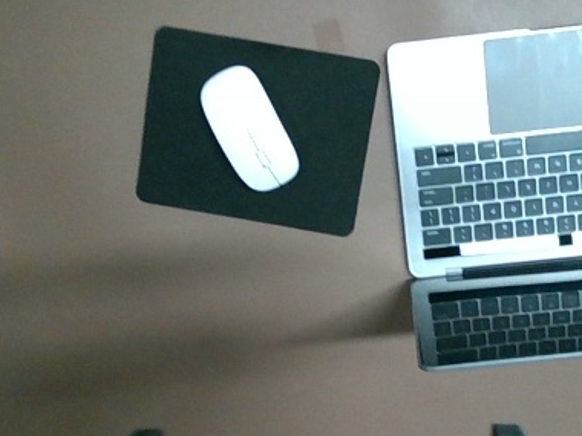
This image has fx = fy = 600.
Measured from the camera, pixel (62,19) is 56.4 cm away.
From pixel (432,184) to pixel (264,129) it is 15.7 cm.
The distance from the camera to pixel (264,129) is 52.6 cm.
From pixel (333,299) to pixel (40,60) it is 34.6 cm.
The range from the camera to pixel (432,184) is 52.4 cm.
Pixel (77,361) and pixel (62,19) sit about 32.4 cm from each other.
The camera depth at pixel (333,299) is 55.9 cm.
